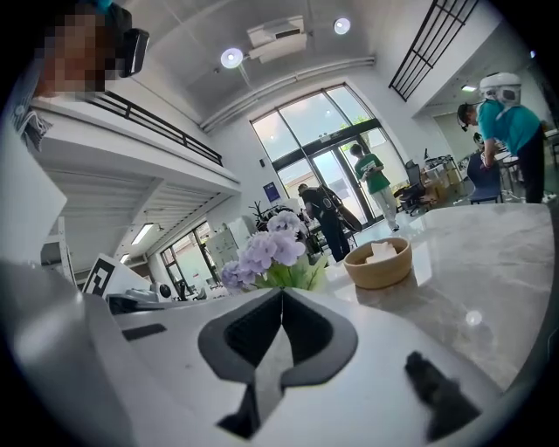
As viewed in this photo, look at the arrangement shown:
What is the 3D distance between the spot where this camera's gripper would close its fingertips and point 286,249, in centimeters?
8.2

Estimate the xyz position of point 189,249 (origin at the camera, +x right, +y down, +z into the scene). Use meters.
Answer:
(-3.500, 0.989, 4.292)

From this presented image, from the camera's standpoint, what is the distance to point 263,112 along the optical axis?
11.751 ft

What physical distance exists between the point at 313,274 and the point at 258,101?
506.5cm

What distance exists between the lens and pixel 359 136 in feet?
10.63

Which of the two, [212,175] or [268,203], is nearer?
[212,175]

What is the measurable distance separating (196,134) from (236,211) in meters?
2.61

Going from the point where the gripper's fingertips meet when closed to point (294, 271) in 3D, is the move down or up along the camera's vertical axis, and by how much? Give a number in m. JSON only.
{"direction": "down", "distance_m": 0.028}

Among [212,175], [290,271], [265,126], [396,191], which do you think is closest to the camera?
[290,271]

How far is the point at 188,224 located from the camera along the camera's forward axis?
3839mm

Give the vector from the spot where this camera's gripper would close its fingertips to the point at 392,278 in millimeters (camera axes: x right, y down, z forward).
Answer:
(324, 109, 193)

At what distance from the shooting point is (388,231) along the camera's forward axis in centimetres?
250.6

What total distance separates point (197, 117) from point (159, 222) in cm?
335.3

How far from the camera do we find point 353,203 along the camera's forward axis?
11.232ft

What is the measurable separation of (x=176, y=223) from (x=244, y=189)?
2.80 m

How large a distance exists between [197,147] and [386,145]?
5379mm

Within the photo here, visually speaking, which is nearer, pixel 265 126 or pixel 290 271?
pixel 290 271

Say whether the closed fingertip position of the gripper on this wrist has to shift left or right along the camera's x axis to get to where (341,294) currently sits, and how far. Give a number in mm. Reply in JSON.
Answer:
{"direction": "right", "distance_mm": 212}

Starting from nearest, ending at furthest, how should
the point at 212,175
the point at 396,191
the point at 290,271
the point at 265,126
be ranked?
1. the point at 290,271
2. the point at 212,175
3. the point at 396,191
4. the point at 265,126

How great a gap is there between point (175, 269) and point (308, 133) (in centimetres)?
715.3

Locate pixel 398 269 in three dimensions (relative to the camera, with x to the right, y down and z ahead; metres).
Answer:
(0.326, 0.131, 0.290)

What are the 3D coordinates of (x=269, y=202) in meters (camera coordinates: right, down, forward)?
(-0.349, -0.543, 3.420)

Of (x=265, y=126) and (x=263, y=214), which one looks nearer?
(x=263, y=214)

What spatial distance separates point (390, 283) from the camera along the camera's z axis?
12.00 inches

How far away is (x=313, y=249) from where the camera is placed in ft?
10.09

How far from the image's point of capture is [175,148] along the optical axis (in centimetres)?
153.5

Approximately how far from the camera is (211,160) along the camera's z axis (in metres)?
3.20
